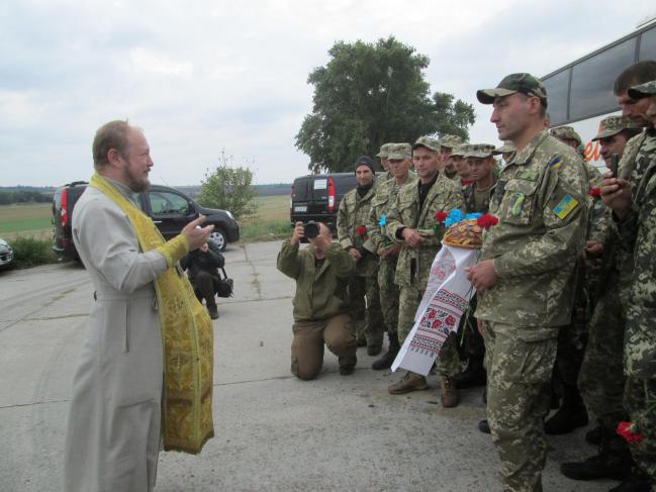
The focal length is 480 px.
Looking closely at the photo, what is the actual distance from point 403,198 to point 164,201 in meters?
8.85

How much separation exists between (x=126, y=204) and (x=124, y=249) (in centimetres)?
26

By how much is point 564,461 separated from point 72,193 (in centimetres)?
1061

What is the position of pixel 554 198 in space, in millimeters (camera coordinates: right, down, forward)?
(1034, -217, 2175)

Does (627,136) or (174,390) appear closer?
(174,390)

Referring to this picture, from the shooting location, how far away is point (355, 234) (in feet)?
16.1

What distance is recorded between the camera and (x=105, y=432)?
2087mm

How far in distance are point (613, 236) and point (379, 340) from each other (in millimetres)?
2623

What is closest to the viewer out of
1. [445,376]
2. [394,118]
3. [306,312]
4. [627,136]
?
[627,136]

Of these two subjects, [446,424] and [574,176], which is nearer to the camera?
[574,176]

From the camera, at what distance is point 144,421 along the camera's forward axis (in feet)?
7.01

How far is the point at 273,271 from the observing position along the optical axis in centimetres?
985

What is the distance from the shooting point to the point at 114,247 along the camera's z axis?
6.62 feet

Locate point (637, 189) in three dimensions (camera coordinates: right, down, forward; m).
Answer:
(1.43, -0.26, 2.20)

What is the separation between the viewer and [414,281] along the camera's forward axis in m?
3.75

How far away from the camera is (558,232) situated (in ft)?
7.03

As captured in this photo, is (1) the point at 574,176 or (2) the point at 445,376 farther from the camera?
(2) the point at 445,376

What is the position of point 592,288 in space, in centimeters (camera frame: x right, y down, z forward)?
(159, 26, 286)

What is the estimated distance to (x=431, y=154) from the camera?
149 inches

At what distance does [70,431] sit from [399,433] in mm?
1984

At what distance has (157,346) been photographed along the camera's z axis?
2.18 metres

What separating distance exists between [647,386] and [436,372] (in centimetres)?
189

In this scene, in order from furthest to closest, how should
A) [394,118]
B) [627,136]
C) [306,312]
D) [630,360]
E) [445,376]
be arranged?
[394,118] > [306,312] > [445,376] > [627,136] > [630,360]
